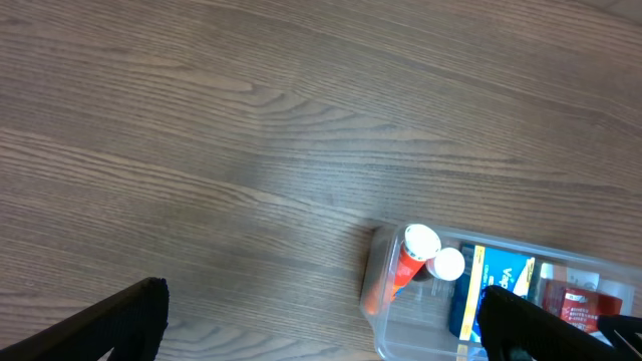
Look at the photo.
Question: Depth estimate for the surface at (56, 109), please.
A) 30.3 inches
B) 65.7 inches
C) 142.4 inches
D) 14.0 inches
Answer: D)

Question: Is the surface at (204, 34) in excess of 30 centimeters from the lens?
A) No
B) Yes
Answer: B)

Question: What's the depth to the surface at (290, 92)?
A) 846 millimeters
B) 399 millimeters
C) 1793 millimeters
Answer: B)

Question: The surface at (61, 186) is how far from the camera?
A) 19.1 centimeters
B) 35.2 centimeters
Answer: B)

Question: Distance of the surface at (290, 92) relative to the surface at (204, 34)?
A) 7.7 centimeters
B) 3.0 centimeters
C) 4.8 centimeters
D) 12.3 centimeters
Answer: D)

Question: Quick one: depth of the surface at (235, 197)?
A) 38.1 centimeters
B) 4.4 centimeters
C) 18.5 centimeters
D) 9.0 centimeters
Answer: A)

